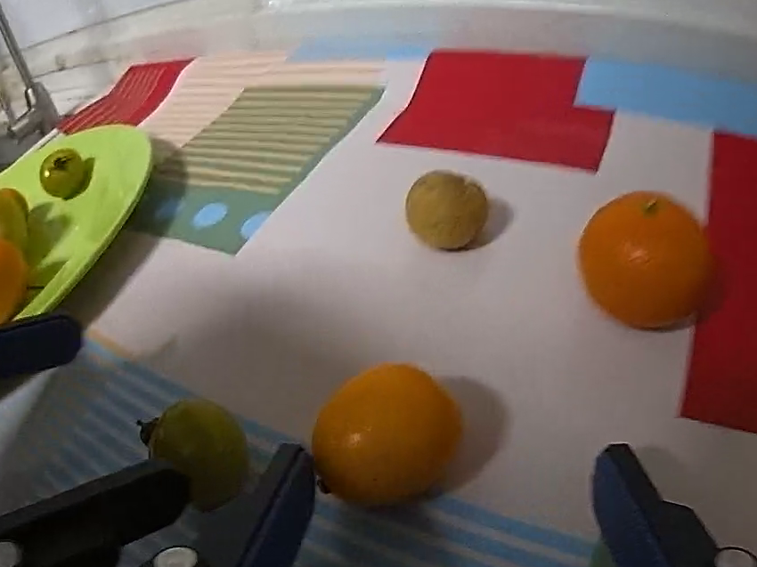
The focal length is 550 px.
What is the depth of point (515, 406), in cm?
15.0
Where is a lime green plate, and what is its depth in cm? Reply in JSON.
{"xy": [69, 232], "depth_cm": 23.8}
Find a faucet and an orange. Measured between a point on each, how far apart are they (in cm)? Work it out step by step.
Faucet: at (40, 116), depth ≈ 37.0 cm
Orange: at (386, 433), depth ≈ 11.8 cm
Offset in the image plane ≈ 40.6 cm
Depth offset = 37.0 - 11.8 = 25.2 cm
Total distance = sqrt(offset in the image plane^2 + depth offset^2) = sqrt(40.6^2 + 25.2^2) = 47.8 cm
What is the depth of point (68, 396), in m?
0.168
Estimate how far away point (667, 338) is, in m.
0.159
